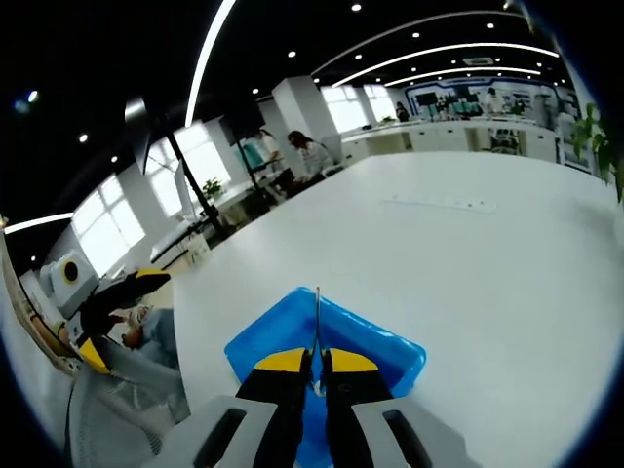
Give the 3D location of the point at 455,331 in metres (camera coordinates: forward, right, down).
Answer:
(0.166, 0.147, 0.085)

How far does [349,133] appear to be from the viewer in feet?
15.686

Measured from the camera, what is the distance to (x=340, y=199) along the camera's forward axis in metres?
0.617

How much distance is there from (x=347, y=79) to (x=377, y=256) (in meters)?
5.720

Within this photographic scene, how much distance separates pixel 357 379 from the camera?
0.070 metres

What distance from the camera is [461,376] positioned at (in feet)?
0.409

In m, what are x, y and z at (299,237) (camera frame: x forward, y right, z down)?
(0.491, -0.035, -0.030)

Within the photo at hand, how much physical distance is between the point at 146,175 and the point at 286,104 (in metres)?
3.098

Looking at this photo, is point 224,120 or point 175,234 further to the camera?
point 224,120

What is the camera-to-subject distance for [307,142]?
6.309 feet

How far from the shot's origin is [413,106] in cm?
504.9

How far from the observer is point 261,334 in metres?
0.218

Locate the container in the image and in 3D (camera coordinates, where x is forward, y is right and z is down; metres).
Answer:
(389, 357), at (0.156, 0.066, 0.095)

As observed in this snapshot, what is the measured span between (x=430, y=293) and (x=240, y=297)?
31.9 centimetres

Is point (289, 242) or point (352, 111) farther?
point (352, 111)

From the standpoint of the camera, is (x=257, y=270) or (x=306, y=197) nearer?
(x=257, y=270)

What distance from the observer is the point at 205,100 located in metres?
2.744

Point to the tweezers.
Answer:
(317, 328)

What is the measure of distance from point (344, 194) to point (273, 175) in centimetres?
165.7
